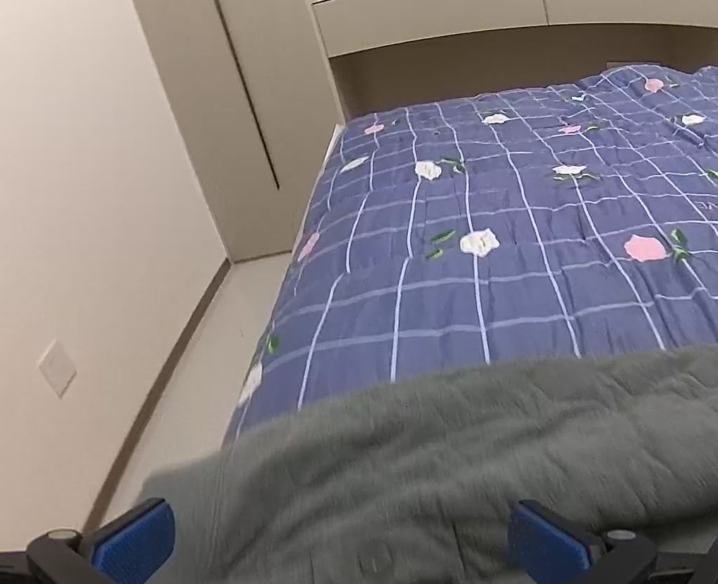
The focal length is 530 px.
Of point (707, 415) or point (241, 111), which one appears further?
point (241, 111)

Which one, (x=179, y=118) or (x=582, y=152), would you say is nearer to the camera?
(x=582, y=152)

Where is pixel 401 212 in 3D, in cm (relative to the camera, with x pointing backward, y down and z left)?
(-62.1, -9.5, -5.0)

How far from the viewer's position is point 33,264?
97.1 cm

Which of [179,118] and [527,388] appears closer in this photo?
[527,388]

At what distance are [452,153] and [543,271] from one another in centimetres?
37.1

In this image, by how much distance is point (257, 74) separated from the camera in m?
1.561

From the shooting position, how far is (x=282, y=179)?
1.747 metres

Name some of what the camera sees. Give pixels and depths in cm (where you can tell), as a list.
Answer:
- grey quilted pants (584, 424)
- bed (584, 227): 50.3 cm
- white wall socket (58, 368): 99.6 cm

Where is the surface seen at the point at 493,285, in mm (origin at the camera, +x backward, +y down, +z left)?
(-444, -7, -116)

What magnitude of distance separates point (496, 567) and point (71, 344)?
43.48 inches

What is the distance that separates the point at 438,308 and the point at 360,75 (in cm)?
152.4

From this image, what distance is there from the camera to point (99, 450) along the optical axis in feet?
3.496

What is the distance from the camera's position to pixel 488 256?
48.9 centimetres

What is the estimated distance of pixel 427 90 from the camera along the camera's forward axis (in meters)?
1.745

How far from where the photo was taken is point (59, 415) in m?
0.967

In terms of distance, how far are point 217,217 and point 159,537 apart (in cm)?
181.7

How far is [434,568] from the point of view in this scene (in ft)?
0.693
